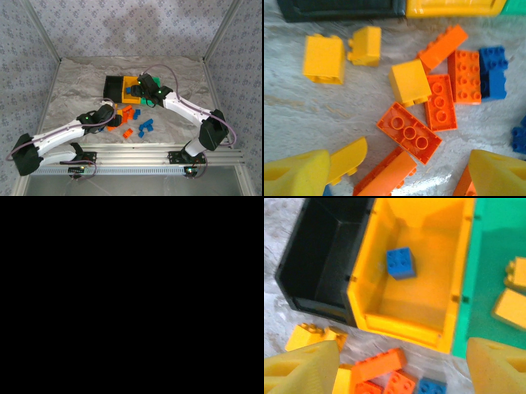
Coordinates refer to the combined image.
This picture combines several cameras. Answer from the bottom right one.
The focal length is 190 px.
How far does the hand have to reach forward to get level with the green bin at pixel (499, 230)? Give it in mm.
189 millimeters
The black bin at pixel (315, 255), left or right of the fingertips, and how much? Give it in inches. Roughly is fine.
5 inches left
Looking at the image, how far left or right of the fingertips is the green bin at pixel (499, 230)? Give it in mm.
132 millimeters right
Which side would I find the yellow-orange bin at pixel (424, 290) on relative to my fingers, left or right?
right
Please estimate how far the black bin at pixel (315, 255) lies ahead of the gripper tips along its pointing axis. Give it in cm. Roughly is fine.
23 centimeters
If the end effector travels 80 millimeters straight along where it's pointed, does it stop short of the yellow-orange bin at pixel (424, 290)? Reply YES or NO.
YES
